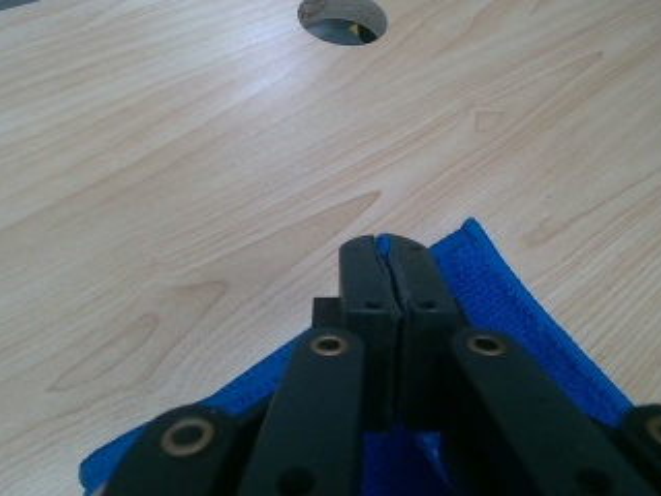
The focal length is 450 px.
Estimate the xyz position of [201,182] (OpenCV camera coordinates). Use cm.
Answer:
(-5.1, -2.6, 17.9)

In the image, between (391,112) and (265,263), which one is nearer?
(265,263)

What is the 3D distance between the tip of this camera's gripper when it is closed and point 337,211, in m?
0.069

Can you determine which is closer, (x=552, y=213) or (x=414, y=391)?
(x=414, y=391)

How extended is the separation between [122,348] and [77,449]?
31 mm

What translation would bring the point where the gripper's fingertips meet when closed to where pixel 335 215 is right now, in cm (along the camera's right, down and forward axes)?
(-0.8, -2.0, 6.4)

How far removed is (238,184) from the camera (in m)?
0.180

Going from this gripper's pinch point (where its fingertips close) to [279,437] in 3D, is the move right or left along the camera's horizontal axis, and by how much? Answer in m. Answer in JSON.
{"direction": "left", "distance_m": 0.016}

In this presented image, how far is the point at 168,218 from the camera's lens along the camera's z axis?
16.9 cm

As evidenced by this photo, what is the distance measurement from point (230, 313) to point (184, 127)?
8.9 centimetres

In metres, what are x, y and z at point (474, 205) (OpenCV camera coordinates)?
(0.060, -0.018, 0.188)

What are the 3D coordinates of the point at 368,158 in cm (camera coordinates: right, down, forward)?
(1.7, -3.9, 19.5)

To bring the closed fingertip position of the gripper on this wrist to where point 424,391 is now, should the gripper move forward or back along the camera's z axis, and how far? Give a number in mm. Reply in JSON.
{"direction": "back", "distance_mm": 32}

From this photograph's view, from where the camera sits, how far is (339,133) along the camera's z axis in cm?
20.1

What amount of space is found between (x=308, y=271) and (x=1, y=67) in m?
0.169

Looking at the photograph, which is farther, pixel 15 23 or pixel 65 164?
pixel 15 23

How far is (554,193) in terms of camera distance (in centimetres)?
19.6

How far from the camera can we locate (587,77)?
0.242 m

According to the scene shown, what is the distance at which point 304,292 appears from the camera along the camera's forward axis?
0.523ft

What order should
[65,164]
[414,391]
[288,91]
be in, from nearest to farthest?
[414,391] < [65,164] < [288,91]

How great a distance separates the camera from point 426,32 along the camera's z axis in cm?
24.7

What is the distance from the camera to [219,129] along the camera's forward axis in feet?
0.637

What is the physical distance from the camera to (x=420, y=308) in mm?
82

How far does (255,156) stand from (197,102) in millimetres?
41

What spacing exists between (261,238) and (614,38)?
9.79 inches

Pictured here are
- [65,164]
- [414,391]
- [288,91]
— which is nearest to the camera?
[414,391]

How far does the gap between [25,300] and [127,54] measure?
127 mm
